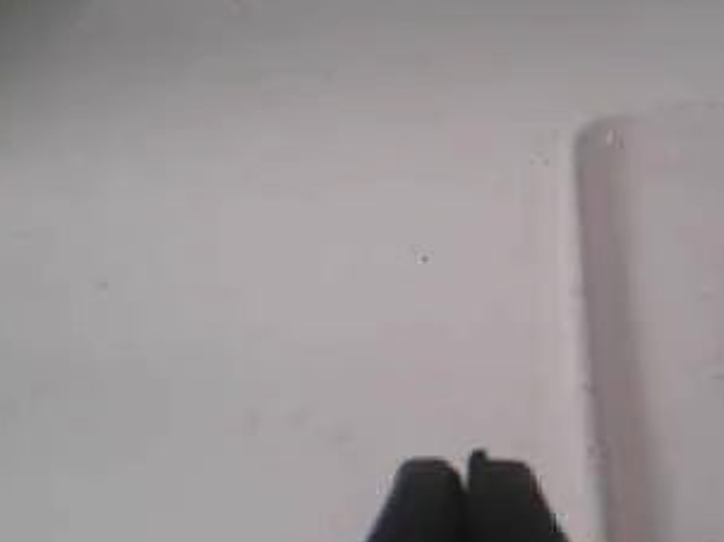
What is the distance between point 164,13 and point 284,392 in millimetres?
285

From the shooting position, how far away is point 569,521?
0.312 m

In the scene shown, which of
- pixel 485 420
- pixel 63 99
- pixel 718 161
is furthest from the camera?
pixel 63 99

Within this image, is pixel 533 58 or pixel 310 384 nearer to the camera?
pixel 310 384

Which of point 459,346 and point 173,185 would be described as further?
point 173,185

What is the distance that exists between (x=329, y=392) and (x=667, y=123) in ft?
0.609

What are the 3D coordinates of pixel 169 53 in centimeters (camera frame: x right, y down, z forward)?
(-8.9, -10.0, 55.1)

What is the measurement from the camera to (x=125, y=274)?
419 millimetres

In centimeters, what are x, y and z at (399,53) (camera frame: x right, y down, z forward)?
(1.7, -9.8, 53.1)

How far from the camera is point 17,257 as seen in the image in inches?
17.03

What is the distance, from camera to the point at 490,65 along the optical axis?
1.693ft

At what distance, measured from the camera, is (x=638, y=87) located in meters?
0.489

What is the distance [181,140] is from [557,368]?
0.666 feet

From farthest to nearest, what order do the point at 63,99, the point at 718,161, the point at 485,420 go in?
the point at 63,99 > the point at 718,161 > the point at 485,420

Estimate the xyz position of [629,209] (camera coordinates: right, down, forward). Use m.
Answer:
(0.096, -0.022, 0.418)

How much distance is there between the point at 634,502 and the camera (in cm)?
31.6

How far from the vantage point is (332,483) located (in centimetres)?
33.2

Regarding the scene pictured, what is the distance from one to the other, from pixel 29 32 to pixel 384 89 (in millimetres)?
189

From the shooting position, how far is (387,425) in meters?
0.348

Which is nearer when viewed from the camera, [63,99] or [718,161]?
[718,161]

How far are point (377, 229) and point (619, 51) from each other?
0.529 feet

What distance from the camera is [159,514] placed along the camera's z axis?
330 millimetres

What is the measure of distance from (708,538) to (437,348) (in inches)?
4.16
